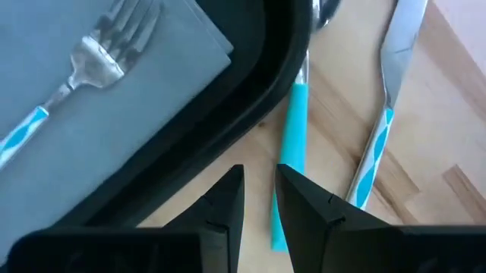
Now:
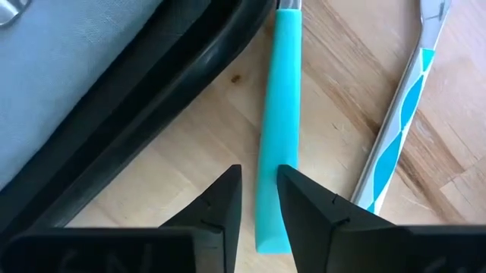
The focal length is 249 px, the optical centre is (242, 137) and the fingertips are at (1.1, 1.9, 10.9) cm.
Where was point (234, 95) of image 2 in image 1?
[259, 136]
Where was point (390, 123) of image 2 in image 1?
[367, 157]
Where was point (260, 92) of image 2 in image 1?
[278, 134]
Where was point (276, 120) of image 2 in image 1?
[289, 154]
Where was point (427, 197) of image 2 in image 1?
[395, 211]
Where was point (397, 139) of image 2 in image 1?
[372, 167]
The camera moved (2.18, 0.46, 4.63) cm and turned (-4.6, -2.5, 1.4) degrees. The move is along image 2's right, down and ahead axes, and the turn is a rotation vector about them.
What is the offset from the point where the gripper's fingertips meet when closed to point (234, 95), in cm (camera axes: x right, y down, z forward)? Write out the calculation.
In image 1: (259, 136)
Lens distortion: small
With the camera's turn undone = (259, 136) rotated by (4.6, 2.5, -1.4) degrees = (270, 115)
Disparity in x = 270 − 234 = 36 px
Pixels from centre = 270 − 242 = 28 px
Depth = (focal length × move right − pixels from centre × move ahead) ÷ disparity = (249 × 2.18 − 28 × 4.63) ÷ 36 = (542.82 − 129.64) ÷ 36 = 413.18 ÷ 36 = 11.5 cm
Right of the camera = (x − centre x) × depth ÷ focal length = (234 − 242) × 11.5 ÷ 249 = -0.4 cm
Down from the camera = (y − centre y) × depth ÷ focal length = (95 − 137) × 11.5 ÷ 249 = -1.9 cm
Offset = (right, down, depth) − fingertips = (-0.4, -1.9, 11.5) − (1.1, 1.9, 10.9) = (-1.5, -3.8, 0.6) cm
If I closed now, would that point be between the fingertips? no
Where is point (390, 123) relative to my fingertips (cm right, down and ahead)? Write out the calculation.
In image 1: (367, 157)
Lens distortion: small
With the camera's turn undone = (367, 157) rotated by (4.6, 2.5, -1.4) degrees = (381, 134)
Disparity in y = 134 − 123 = 11 px
Pixels from centre = 134 − 137 = -3 px
Depth = (focal length × move down − pixels from centre × move ahead) ÷ disparity = (249 × 0.46 − (-3) × 4.63) ÷ 11 = (114.54 − (-13.89)) ÷ 11 = 128.43 ÷ 11 = 11.7 cm
Right of the camera ≈ 7.1 cm
Down from the camera ≈ -0.6 cm
Offset = (right, down, depth) − fingertips = (7.1, -0.6, 11.7) − (1.1, 1.9, 10.9) = (6.0, -2.5, 0.8) cm
If I closed now, would that point be between the fingertips? no
